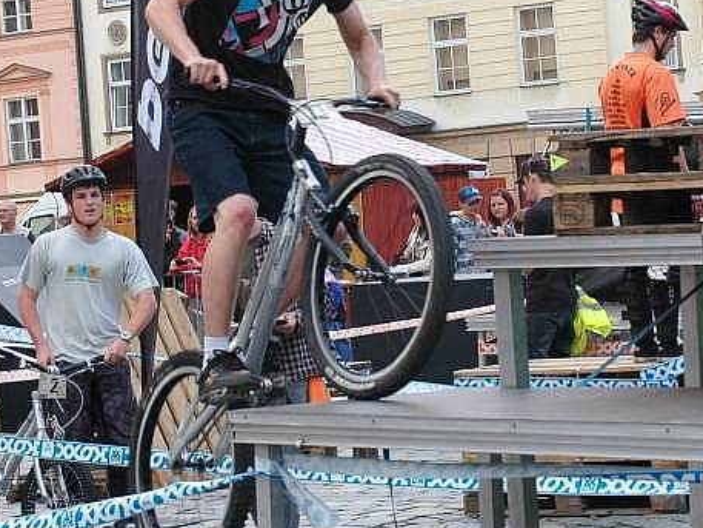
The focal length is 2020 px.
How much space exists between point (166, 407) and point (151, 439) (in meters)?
0.15

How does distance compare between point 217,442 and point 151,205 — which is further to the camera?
point 151,205

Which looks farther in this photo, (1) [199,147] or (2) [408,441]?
(1) [199,147]

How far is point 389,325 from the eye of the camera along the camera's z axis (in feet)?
23.3

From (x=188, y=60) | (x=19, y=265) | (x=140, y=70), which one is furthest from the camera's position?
(x=19, y=265)

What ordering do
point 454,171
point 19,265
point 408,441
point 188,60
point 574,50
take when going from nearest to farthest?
point 408,441 < point 188,60 < point 19,265 < point 454,171 < point 574,50

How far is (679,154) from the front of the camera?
6163 mm

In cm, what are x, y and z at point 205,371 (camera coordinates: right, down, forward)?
(-51, 38, 707)

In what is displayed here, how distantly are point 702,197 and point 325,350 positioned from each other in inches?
49.6

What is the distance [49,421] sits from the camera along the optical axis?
10495mm

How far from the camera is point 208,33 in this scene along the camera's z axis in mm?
7004

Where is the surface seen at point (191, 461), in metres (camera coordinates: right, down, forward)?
(-0.59, 0.72, 7.43)

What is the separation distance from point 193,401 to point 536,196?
20.5ft

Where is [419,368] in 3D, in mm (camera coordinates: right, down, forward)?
(197, 305, 5883)

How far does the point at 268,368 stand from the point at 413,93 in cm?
4374

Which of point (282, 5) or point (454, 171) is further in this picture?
point (454, 171)

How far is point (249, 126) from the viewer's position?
7179 millimetres

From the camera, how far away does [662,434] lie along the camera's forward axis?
15.1ft

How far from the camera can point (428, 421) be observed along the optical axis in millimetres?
5182

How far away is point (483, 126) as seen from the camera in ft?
161

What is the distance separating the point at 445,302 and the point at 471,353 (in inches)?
445

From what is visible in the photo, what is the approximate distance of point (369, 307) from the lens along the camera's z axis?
7980 mm

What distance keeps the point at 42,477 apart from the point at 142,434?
2.68m
